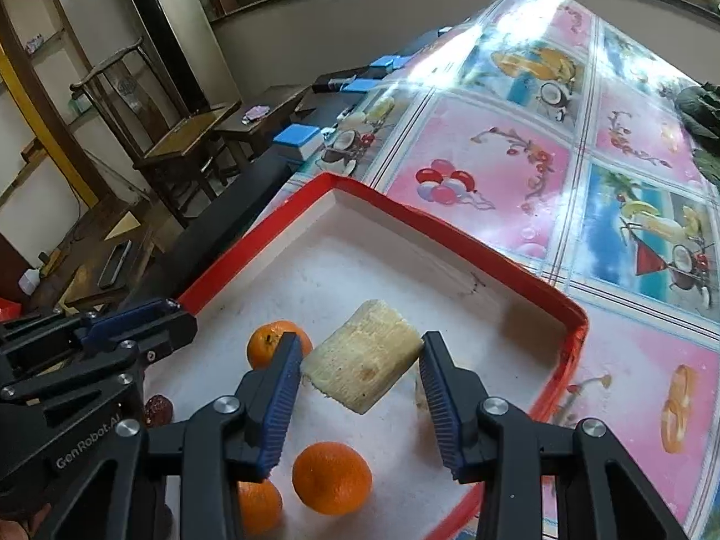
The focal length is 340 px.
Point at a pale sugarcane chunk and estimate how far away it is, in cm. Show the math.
Pixel: (355, 367)
Endpoints: (326, 394), (402, 318)
Apparent span = √((402 - 326)² + (394 - 318)²) = 107 px
Physical span ≈ 3.5 cm
Depth = focal length × physical span / apparent span = 340 × 3.5 / 107 = 11.1 cm
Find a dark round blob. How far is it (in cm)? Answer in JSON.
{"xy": [157, 409], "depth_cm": 17.2}
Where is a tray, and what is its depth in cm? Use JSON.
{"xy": [339, 244], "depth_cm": 23.8}
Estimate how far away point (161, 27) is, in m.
1.15
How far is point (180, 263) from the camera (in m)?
0.28
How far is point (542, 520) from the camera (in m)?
0.04
